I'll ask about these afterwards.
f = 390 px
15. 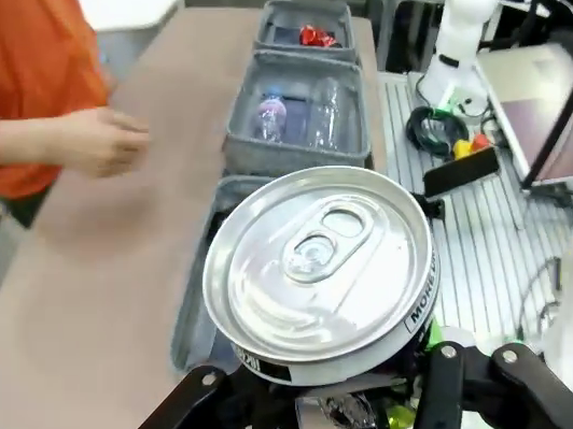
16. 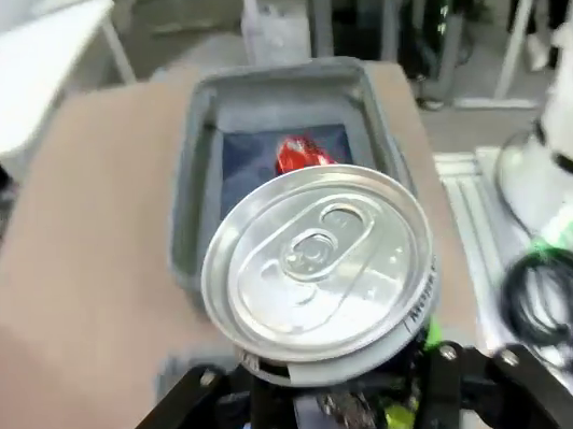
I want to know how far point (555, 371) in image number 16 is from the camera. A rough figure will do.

420 mm.

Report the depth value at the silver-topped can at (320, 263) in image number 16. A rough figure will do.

94 mm.

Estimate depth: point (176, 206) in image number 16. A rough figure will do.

365 mm.

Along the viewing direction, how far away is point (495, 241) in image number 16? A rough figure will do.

548 mm.

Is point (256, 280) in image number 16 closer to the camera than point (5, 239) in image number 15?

Yep.

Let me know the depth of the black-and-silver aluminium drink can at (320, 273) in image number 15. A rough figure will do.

91 mm.

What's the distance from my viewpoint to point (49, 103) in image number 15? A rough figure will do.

602 mm.

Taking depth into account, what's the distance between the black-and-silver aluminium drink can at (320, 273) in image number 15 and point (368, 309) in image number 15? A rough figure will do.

14 mm.

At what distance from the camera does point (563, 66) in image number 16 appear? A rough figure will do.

381 mm.

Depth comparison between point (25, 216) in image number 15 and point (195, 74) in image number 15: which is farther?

Point (195, 74) in image number 15.

